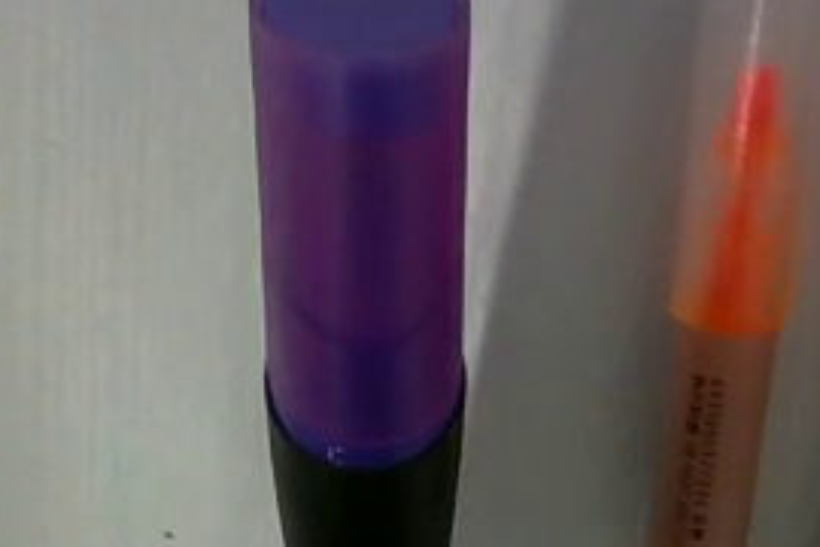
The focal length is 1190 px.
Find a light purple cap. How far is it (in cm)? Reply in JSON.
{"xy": [356, 16], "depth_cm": 7.8}
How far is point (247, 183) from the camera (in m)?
0.146
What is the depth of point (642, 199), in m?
0.131
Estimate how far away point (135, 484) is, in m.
0.167
